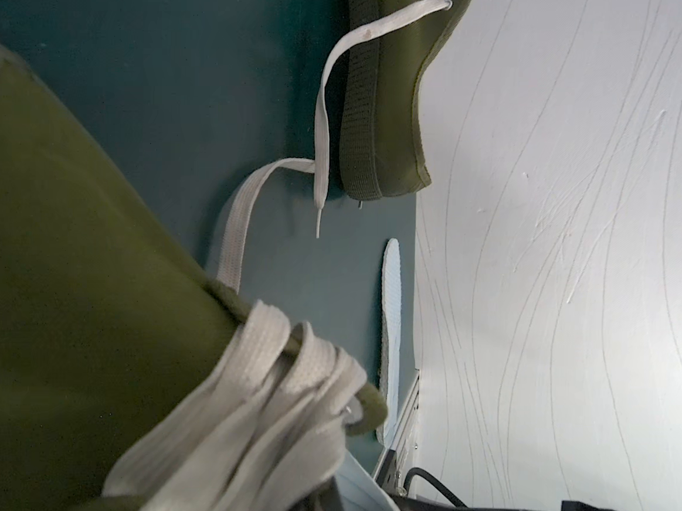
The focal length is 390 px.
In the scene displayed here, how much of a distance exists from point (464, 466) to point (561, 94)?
61.1 cm

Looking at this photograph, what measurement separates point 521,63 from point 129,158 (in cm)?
62.6

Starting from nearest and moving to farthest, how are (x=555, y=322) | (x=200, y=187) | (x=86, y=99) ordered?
(x=86, y=99)
(x=200, y=187)
(x=555, y=322)

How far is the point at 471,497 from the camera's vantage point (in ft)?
2.479

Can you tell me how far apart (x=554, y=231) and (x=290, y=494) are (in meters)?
0.653

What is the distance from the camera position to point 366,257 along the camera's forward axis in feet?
1.369

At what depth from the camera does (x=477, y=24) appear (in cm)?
62.5

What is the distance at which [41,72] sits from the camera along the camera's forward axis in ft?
0.357

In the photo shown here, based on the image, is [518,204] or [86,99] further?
[518,204]

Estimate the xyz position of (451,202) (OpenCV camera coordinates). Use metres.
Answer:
(0.180, -0.082, 0.682)

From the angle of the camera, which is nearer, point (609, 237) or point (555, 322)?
point (609, 237)

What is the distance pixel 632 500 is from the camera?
2.161 feet

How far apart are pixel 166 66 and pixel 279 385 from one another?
128 mm

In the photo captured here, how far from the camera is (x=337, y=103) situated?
0.312 meters

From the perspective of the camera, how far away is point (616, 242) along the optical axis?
0.606m

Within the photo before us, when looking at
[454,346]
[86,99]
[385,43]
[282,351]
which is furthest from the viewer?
[454,346]

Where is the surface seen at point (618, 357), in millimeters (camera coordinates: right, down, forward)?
(418, 147, 631)

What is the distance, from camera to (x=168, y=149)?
0.504 feet

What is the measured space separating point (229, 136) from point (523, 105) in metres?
0.560

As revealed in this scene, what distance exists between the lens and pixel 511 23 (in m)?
0.611

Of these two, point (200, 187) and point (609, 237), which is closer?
point (200, 187)

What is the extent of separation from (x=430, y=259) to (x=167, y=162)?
1.968 ft

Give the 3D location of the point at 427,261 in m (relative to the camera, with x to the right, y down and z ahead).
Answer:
(0.148, 0.011, 0.712)
